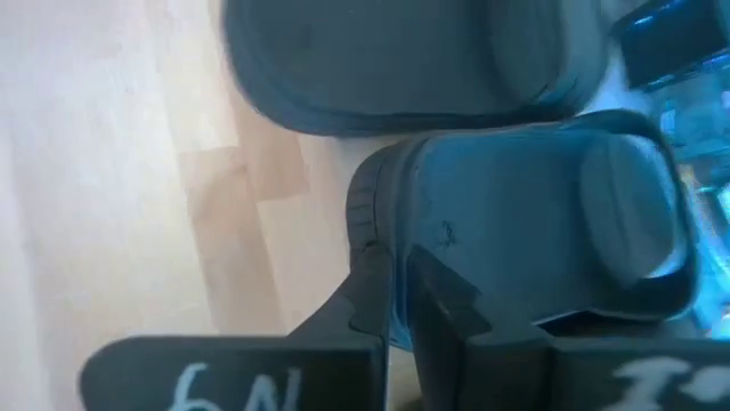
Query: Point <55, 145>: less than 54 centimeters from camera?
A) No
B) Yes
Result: B) Yes
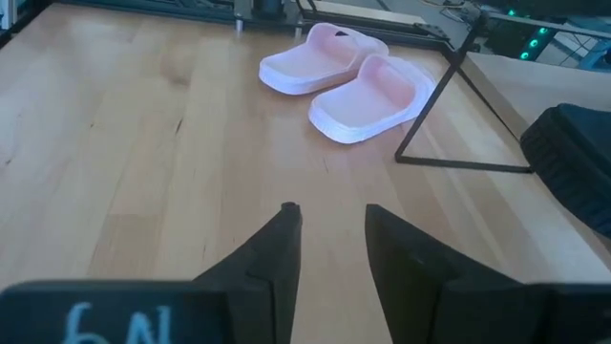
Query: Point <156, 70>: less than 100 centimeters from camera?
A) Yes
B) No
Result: A) Yes
